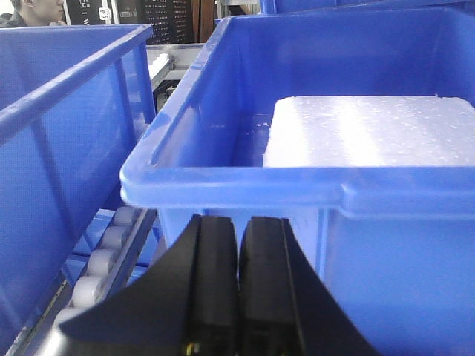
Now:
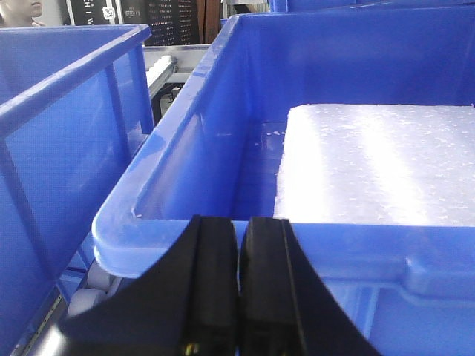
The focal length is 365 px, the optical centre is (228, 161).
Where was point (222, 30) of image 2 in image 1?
[215, 30]
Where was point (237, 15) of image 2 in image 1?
[229, 18]
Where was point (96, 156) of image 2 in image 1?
[106, 140]
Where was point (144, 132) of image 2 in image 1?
[146, 122]
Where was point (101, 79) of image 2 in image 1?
[110, 72]
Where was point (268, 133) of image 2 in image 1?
[258, 125]
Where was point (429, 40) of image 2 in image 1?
[401, 39]
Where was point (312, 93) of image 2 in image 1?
[298, 87]
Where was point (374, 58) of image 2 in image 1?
[353, 55]
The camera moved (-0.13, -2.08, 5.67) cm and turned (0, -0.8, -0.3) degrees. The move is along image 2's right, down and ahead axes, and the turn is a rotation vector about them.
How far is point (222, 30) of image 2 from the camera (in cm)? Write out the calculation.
Match in image 1: (215, 30)
Lens distortion: small
Corrected for the turn = (215, 30) rotated by (0, 0.8, 0.3) degrees = (221, 30)
Disparity in x = 221 − 222 = -1 px, too small to triangulate
Depth ≈ 47.2 cm
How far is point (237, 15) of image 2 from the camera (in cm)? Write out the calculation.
Match in image 1: (229, 18)
Lens distortion: small
Corrected for the turn = (229, 18) rotated by (0, 0.8, 0.3) degrees = (235, 18)
Disparity in y = 18 − 15 = 3 px, too small to triangulate
Depth ≈ 52.9 cm
